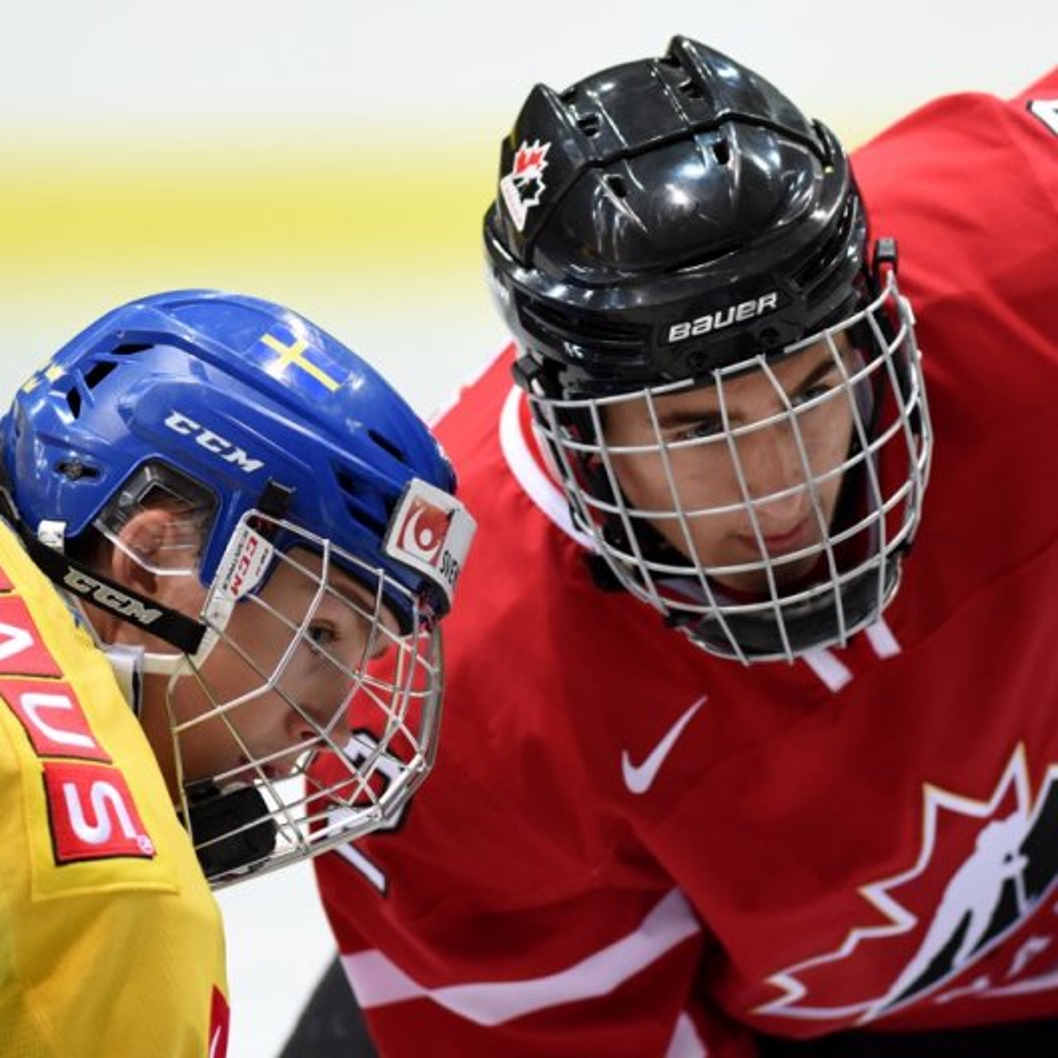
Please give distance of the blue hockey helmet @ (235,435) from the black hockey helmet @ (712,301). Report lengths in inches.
11.0 in or so.

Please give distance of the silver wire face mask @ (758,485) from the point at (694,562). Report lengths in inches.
2.5 in or so.

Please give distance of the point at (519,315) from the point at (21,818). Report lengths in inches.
20.5 in or so.

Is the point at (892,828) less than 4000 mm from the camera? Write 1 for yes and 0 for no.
1

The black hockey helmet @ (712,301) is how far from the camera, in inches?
Approximately 71.3 in.

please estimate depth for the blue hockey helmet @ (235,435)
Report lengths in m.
1.754 m, roughly.

